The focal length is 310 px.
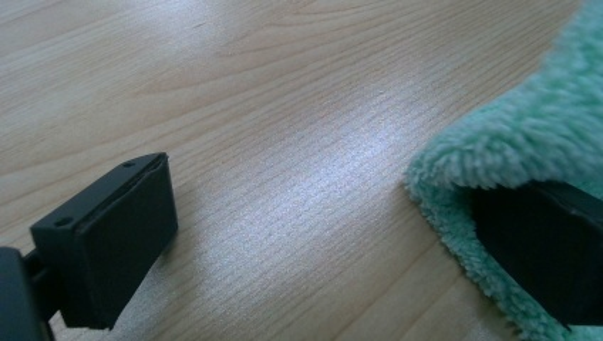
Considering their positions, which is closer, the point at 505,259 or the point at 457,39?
the point at 505,259

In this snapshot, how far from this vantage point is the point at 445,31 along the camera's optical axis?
0.132 metres

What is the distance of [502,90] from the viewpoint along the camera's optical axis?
0.394 ft

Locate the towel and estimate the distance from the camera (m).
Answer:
[525, 134], 0.074 m

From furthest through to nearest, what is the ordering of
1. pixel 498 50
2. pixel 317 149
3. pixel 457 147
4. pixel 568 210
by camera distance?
pixel 498 50 → pixel 317 149 → pixel 457 147 → pixel 568 210

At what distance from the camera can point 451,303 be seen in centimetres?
8.9

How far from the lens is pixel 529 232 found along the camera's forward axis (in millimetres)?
69

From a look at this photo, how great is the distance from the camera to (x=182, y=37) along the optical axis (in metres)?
0.126

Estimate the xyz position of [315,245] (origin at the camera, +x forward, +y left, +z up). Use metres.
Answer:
(0.094, -0.004, -0.023)

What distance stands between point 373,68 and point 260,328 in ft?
0.330

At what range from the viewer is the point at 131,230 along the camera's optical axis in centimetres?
6.8

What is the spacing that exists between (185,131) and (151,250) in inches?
1.89

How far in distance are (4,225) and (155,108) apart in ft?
0.189

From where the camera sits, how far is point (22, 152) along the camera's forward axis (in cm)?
10.4

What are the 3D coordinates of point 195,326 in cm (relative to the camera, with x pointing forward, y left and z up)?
(8.5, 2.9, -4.3)

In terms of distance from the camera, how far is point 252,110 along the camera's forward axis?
11.3 cm
